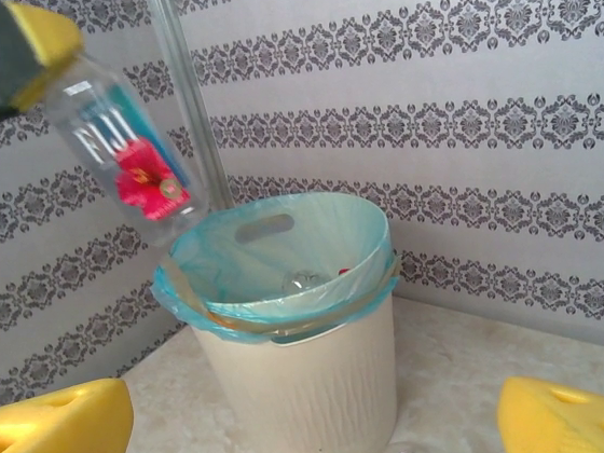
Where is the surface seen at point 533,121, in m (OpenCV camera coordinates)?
(0.311, -0.141, 0.564)

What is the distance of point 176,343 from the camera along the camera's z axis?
84.8 cm

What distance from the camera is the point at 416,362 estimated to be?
2.194ft

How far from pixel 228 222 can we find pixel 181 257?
0.101 m

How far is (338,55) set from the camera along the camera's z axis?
2.265ft

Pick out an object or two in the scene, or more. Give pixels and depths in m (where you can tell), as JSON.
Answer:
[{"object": "blue-green bag", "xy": [280, 300], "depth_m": 0.380}, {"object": "clear bottle", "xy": [129, 159]}, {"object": "bin", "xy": [323, 397], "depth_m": 0.449}]

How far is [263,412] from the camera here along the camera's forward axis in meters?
0.472

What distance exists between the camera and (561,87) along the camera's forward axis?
0.528m

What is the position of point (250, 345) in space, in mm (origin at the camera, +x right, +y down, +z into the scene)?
(-50, 116, 410)

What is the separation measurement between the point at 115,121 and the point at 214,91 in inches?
25.85

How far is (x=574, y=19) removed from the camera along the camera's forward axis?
49.1cm

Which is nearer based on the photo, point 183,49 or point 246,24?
point 246,24

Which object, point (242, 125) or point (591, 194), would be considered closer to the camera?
point (591, 194)

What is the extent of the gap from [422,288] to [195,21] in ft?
2.221

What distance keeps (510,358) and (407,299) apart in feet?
0.745

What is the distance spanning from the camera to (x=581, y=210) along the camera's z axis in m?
0.576

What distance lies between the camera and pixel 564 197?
1.910 ft

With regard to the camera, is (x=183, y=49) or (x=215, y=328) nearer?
(x=215, y=328)
